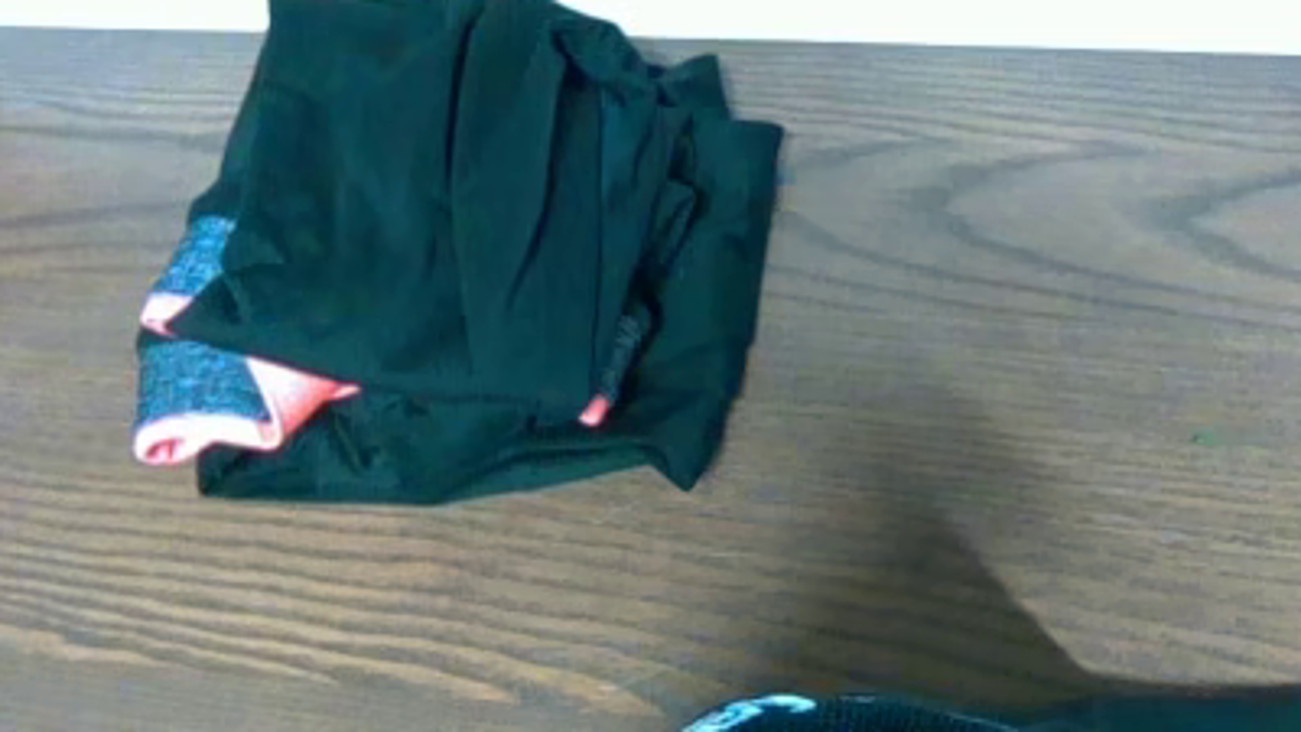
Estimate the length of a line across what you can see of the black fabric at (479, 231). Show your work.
Actual span ≈ 22.8 cm
Endpoints: (202, 192), (759, 272)
Apparent span = sqrt((759 - 202)^2 + (272 - 192)^2) = 563 px
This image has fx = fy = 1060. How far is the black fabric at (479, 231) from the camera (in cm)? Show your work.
Depth = focal length * actual span / apparent span = 1060 * 22.8 / 563 = 42.9 cm
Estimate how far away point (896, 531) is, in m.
0.439
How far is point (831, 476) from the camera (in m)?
0.452
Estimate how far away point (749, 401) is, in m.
0.469
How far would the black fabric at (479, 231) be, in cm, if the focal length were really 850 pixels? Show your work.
Depth = focal length * actual span / apparent span = 850 * 22.8 / 563 = 34.4 cm
